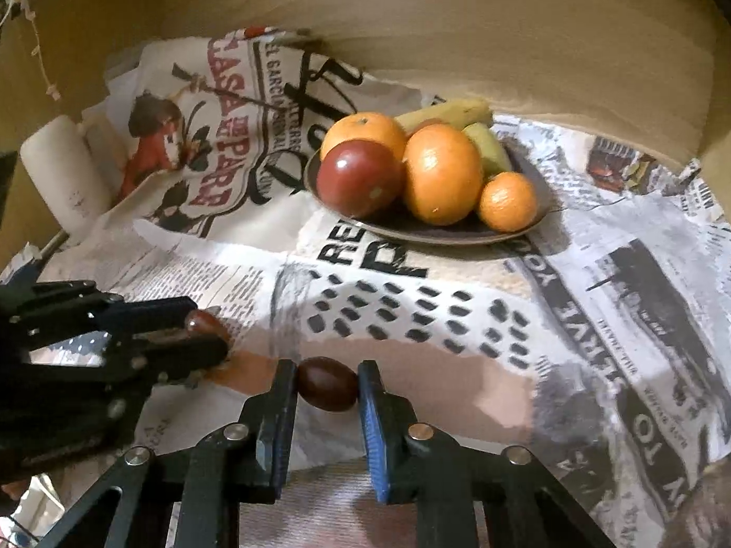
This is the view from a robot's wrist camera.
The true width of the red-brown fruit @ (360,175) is 46 mm.
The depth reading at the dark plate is 186 mm.
